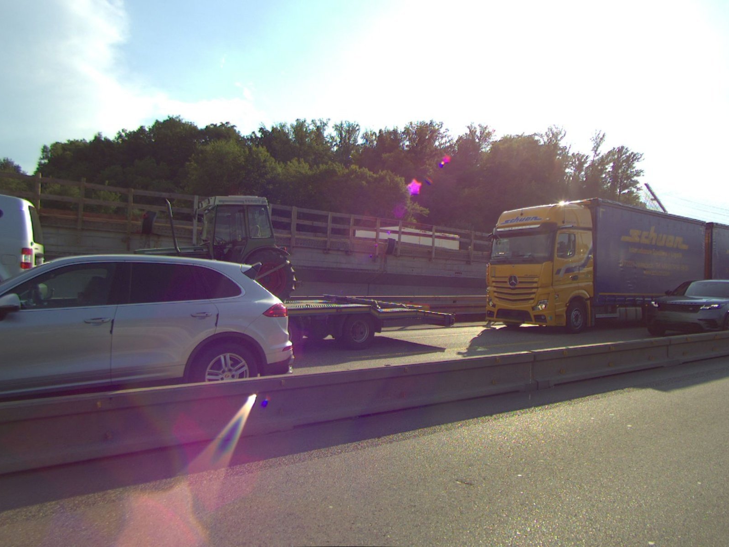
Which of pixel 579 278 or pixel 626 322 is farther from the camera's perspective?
pixel 626 322

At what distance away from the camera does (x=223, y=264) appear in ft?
17.2

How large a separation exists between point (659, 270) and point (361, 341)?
13.1 meters

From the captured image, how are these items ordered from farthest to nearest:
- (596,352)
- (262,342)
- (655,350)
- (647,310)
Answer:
(647,310)
(655,350)
(596,352)
(262,342)

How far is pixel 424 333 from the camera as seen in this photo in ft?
38.6

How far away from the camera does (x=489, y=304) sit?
14.7 meters

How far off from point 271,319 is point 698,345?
919 cm

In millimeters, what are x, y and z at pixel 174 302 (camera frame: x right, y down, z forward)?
(-2059, 307, 4795)

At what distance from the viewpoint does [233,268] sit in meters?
5.40

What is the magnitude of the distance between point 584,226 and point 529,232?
6.31ft

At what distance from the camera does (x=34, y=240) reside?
6.79 m

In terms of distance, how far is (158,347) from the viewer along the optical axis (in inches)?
183

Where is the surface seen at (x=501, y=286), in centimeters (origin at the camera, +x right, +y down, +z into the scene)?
(429, 40, 1419)

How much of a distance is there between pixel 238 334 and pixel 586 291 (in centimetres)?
1216

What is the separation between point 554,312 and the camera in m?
13.5

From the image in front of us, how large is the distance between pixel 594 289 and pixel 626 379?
306 inches

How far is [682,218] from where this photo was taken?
17.7m

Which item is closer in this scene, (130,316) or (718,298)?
(130,316)

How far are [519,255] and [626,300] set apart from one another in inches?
210

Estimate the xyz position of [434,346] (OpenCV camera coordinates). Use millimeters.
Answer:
(1505, 1506, 9729)

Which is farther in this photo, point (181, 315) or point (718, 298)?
point (718, 298)

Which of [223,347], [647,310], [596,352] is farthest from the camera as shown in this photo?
[647,310]

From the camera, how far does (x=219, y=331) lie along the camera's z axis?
4950 mm
